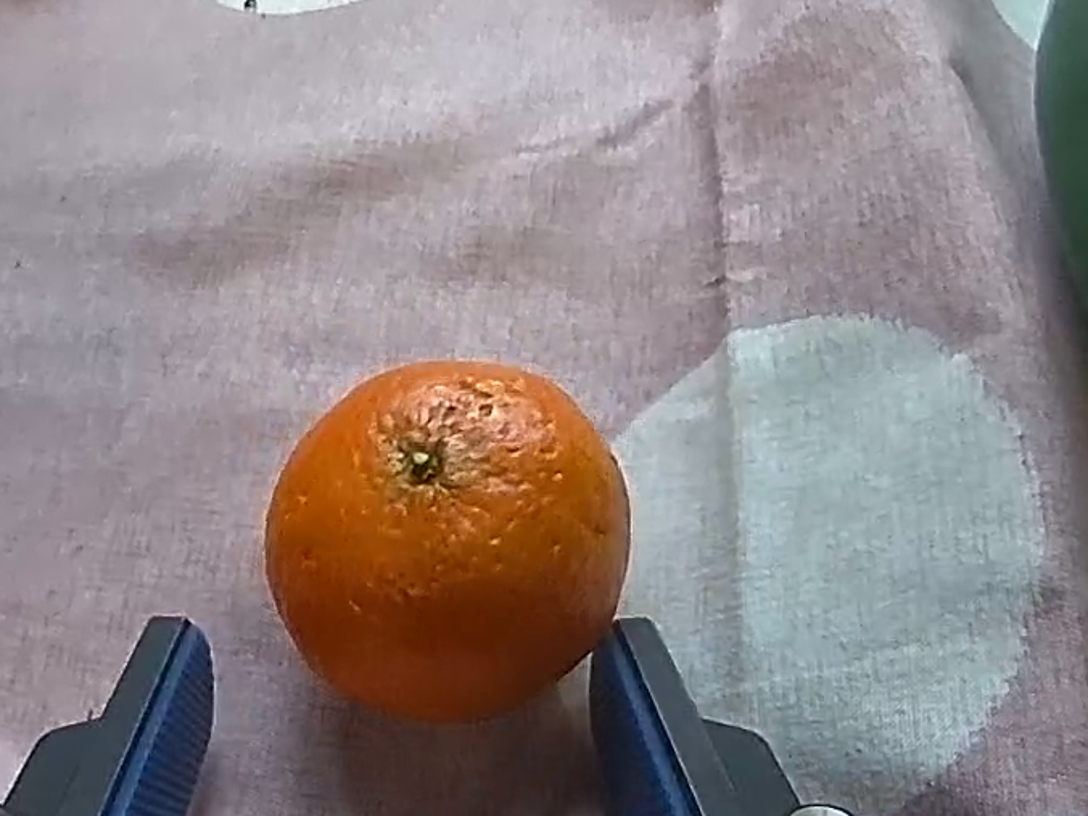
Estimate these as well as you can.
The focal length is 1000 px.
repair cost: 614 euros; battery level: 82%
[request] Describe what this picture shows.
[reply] An orange sits on a pinkish cloth with pale patches, between the open jaws of a gripper, with part of something green at the right edge.
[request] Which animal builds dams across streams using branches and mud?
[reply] The beaver.
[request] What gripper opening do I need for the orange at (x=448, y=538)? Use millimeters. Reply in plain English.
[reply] About 41 millimeters across.
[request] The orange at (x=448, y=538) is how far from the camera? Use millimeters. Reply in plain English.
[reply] 99 millimeters or so.
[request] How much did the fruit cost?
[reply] Can't tell from the photo.
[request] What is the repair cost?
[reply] The repair cost is 614 euros.
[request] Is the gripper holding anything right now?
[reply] The gripper is open around a fruit and doesn't appear to be holding it, though one jaw may be touching it.
